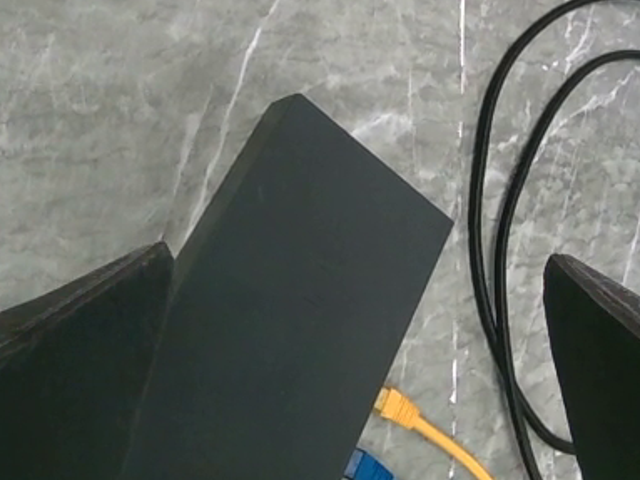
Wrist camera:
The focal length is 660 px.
Determine the distance from point (321, 74) to point (478, 209). Give it in centimeters. Just the number.
11.2
Can you tell how far point (562, 320) is from the camera in centimeters? Just the number.
13.2
Determine whether point (478, 209) or point (400, 201) is closer to the camera.
point (400, 201)
Depth to point (182, 61), please. Give it in centimeters. Just the number.
26.6
Is it point (154, 44) or point (490, 263) that's farther from the camera?
point (490, 263)
So how far away from us is point (321, 74) in this picture in centimeters? Just the number.
29.9
Point (400, 201) and point (154, 44): distance in centimeters? Just the number.
12.1
